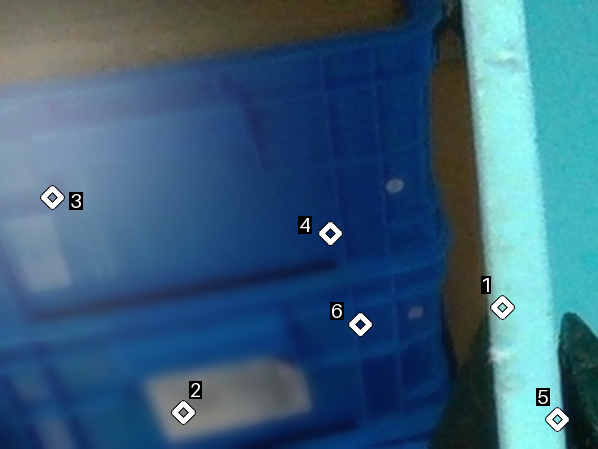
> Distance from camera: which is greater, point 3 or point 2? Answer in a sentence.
Between point 3 and point 2, the one lying at greater depth is point 2.
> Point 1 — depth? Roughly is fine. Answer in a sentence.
In camera coordinates, point 1 has a depth of 0.07 m.
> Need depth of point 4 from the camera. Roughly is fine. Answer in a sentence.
The camera is separated from point 4 by 0.57 m.
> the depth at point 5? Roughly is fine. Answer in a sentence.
The range from the camera to point 5 is 0.07 m.
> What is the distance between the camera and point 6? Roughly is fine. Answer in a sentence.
Point 6 is at a depth of 0.61 m.
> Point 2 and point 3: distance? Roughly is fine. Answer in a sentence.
Taking depth into account, point 2 and point 3 are 0.18 m apart.
